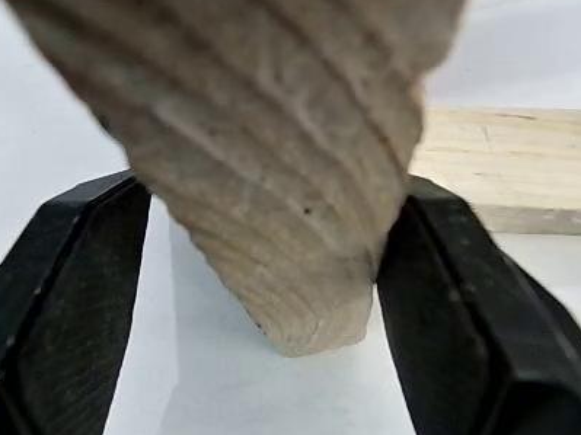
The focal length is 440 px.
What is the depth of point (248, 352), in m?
0.128
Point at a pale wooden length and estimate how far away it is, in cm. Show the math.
Location: (539, 172)
Edge pixels: (568, 233), (572, 111)
Span in pixels = √((572 - 568)² + (233 - 111)²) = 122 px
Physical span ≈ 3.9 cm
Distance = focal length · physical span / span in pixels = 440 · 3.9 / 122 = 14.1 cm
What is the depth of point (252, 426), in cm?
11.9
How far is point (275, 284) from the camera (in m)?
0.076
